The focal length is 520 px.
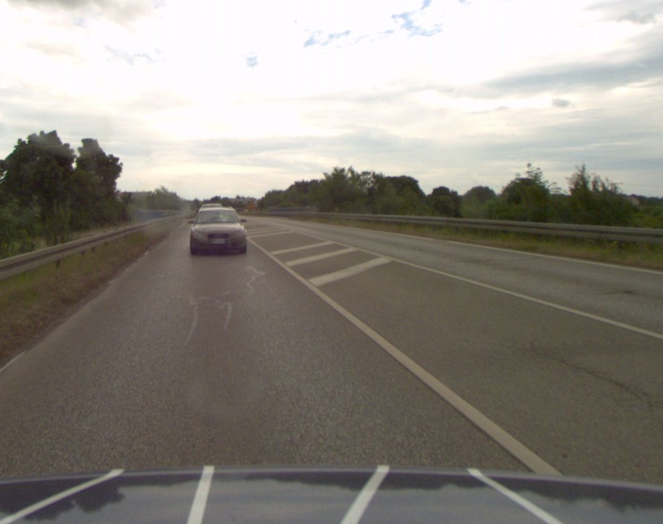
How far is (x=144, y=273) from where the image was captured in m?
11.9

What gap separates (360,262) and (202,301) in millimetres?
6266

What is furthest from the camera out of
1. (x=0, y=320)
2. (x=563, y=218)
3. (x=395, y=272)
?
(x=563, y=218)

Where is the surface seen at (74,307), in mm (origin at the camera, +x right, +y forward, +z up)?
(-4103, 7662, -770)

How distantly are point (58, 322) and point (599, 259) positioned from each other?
12.2m

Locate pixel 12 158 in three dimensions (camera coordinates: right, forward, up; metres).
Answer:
(-21.33, 30.31, 6.71)

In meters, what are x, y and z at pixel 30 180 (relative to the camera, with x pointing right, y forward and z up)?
(-19.64, 30.06, 5.15)

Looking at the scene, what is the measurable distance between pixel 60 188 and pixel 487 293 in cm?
3200

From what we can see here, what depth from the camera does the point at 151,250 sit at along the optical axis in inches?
698

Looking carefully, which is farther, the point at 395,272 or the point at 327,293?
the point at 395,272

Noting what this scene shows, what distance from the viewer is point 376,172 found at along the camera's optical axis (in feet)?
171

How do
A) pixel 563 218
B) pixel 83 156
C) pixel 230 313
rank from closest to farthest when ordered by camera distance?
pixel 230 313 → pixel 563 218 → pixel 83 156

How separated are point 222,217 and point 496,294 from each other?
33.8 ft

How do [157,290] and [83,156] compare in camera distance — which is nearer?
[157,290]

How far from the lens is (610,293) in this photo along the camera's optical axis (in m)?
9.80

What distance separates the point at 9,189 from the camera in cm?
3007

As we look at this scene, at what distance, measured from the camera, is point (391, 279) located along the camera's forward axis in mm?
11171

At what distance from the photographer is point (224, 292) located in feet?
31.3

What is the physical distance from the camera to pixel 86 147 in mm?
40226

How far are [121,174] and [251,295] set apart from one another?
3668 centimetres

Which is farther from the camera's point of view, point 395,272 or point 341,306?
point 395,272

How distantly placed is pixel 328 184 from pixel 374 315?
4382 centimetres

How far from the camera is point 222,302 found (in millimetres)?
8655
